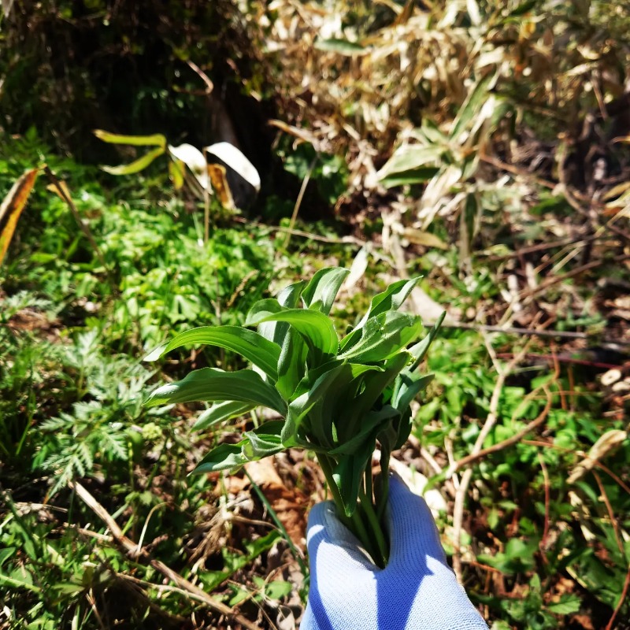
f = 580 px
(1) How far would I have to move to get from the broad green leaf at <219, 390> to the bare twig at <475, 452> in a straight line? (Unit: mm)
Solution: 414
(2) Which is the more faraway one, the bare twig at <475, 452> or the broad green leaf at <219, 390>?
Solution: bare twig
